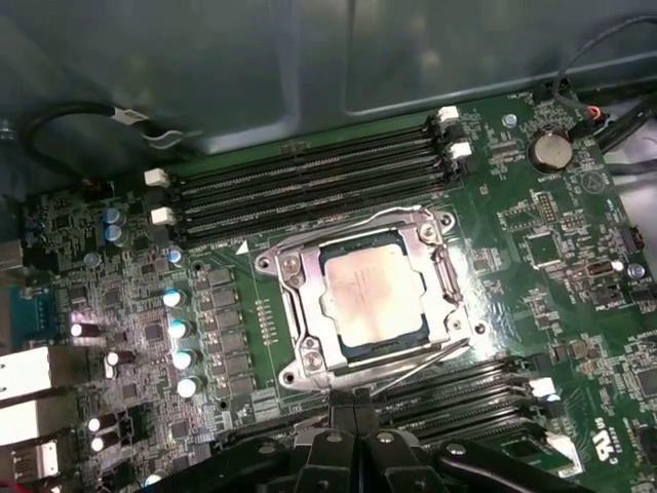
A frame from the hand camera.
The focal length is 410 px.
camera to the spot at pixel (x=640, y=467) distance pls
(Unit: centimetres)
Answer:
18.5 cm
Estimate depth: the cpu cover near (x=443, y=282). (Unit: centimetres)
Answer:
19.7 cm
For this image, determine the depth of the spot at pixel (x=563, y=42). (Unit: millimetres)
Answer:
195 mm
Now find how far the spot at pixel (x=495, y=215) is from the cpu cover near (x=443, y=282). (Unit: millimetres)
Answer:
48 mm
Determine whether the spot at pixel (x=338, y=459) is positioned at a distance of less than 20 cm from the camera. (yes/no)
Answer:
Yes
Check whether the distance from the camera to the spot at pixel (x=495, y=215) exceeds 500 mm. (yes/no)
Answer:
No
